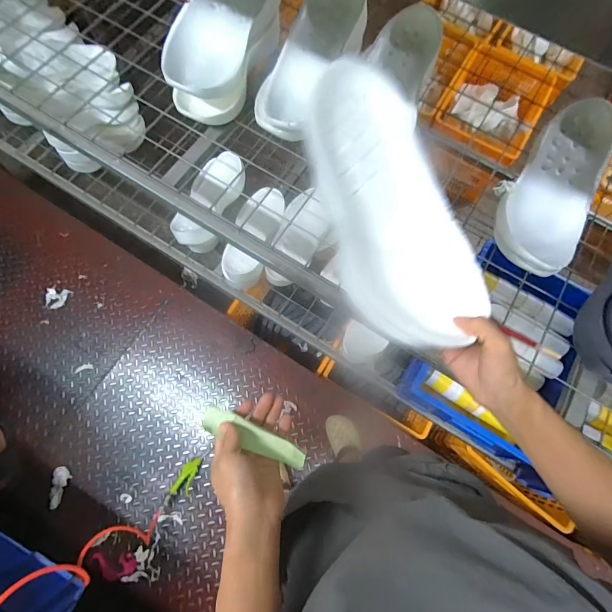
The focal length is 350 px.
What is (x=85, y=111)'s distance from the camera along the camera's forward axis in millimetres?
978

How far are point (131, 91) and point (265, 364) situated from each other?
0.956 meters

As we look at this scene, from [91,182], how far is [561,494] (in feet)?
4.221

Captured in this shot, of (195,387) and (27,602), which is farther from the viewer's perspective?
(195,387)

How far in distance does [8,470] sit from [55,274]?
2.239 ft

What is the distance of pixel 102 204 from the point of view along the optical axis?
3.521 feet

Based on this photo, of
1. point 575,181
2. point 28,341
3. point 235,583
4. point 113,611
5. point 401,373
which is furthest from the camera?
point 28,341

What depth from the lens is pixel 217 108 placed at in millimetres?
652

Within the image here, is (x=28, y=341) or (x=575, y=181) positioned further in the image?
(x=28, y=341)

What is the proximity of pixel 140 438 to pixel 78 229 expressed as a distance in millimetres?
846

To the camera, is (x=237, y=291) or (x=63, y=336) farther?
(x=63, y=336)

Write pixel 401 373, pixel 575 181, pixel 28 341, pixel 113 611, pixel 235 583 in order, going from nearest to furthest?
1. pixel 235 583
2. pixel 575 181
3. pixel 401 373
4. pixel 113 611
5. pixel 28 341

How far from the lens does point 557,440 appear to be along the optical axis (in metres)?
0.342

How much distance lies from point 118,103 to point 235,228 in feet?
2.457

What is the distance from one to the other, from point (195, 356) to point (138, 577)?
0.684m

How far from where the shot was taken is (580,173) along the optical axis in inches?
22.63

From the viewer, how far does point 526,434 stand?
13.99 inches

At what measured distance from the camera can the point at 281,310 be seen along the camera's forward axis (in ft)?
3.331

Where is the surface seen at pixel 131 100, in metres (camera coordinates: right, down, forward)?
(-0.519, -0.612, 1.053)

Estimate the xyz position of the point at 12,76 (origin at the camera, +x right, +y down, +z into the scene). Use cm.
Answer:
(-76.9, -60.1, 92.8)

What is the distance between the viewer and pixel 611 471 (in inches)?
12.84

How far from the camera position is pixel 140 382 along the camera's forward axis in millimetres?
1247

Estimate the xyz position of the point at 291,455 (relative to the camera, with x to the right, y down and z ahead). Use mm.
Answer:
(-16, 173, 409)
